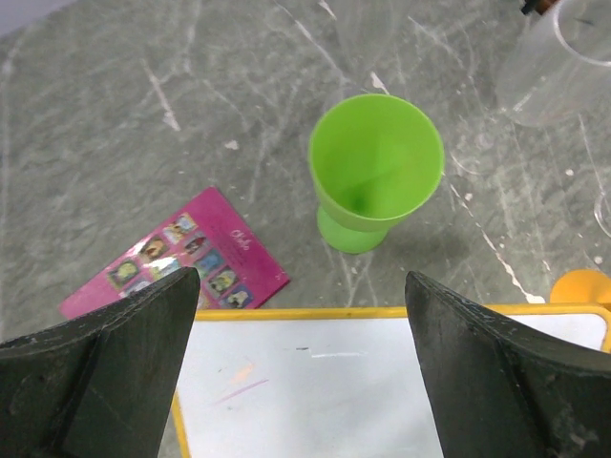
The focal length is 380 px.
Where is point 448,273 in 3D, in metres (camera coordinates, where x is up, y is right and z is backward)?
(-0.042, 0.145, -0.377)

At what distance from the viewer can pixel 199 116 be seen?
0.42 metres

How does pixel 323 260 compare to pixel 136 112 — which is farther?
pixel 136 112

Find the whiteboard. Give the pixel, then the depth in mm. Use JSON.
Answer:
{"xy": [382, 391], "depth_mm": 260}

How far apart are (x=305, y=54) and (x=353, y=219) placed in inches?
11.08

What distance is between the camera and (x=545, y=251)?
0.38 meters

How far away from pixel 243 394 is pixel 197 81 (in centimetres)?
34.3

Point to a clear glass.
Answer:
(563, 57)

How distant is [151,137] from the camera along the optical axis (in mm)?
417

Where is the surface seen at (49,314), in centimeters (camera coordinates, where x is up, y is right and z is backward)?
(-8.6, -26.3, -38.1)

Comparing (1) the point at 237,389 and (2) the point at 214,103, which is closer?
(1) the point at 237,389

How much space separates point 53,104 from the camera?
43.0 centimetres

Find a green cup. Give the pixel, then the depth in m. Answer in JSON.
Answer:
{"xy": [375, 167], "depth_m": 0.311}

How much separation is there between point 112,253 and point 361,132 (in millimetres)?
288

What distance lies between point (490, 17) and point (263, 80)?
0.28 meters

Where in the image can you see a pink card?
[175,264]

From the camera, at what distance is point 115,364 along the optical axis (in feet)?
0.28

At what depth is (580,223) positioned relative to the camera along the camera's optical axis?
1.256 feet

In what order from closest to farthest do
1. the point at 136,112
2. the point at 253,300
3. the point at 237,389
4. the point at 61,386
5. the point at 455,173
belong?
the point at 61,386, the point at 237,389, the point at 253,300, the point at 455,173, the point at 136,112

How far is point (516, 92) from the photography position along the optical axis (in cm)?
27.5

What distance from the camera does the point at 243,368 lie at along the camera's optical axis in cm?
25.2
